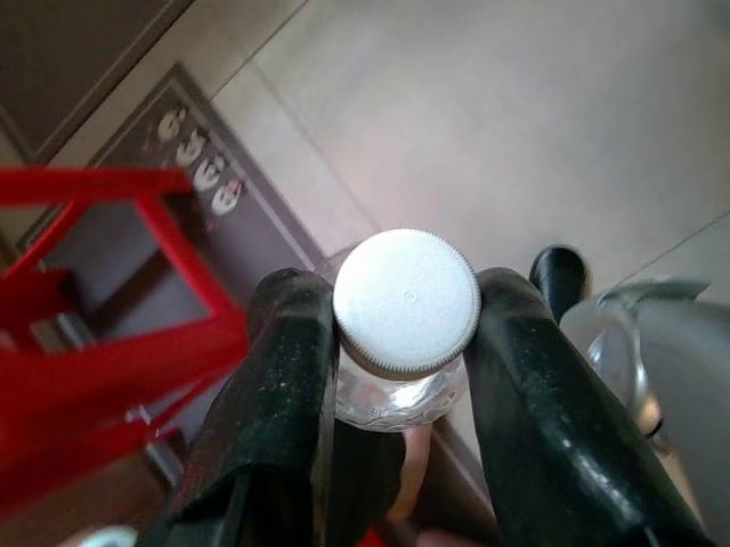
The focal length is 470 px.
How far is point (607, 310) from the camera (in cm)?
31.0
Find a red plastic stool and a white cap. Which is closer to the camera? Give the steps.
Red plastic stool: at (66, 401), depth ≈ 42.2 cm
White cap: at (406, 290), depth ≈ 8.5 cm
Compare the depths: 8.5 < 42.2
Closer: white cap
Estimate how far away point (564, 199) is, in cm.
61.7
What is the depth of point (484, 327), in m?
0.082
